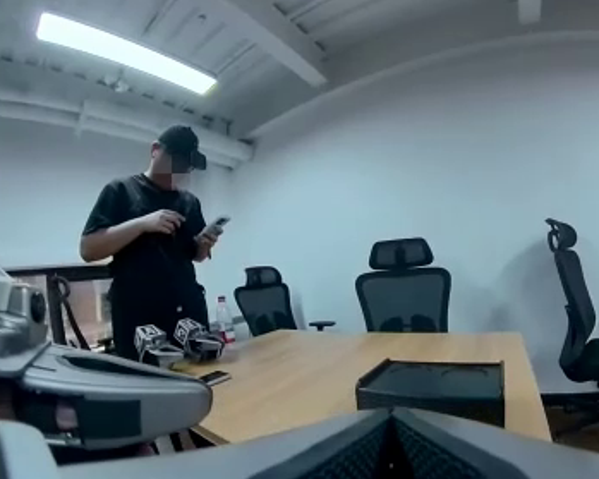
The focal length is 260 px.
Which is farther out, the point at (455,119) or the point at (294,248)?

the point at (294,248)

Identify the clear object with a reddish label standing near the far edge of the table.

It is a plastic bottle.

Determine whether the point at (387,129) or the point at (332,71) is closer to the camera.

the point at (387,129)

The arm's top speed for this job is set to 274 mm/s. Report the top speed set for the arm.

274 mm/s

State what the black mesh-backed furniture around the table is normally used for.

It is normally used for sitting on while working or meeting.

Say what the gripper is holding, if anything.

Nothing that can be seen.

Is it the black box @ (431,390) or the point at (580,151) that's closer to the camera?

the black box @ (431,390)

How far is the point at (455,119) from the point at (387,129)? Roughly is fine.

0.5 metres

